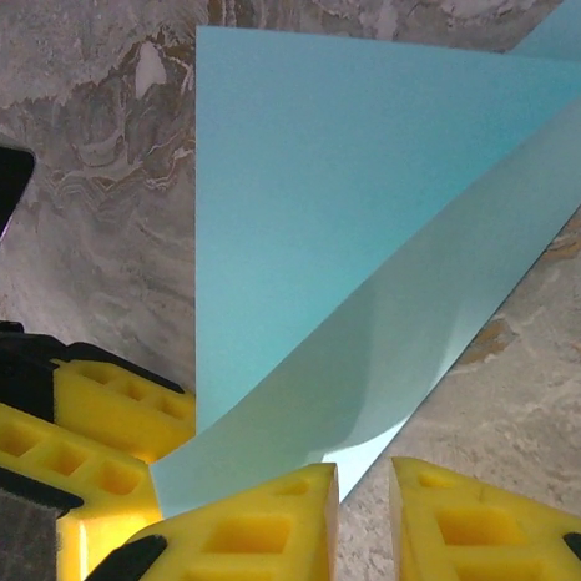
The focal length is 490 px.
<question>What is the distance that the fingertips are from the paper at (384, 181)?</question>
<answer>6.2 cm.</answer>
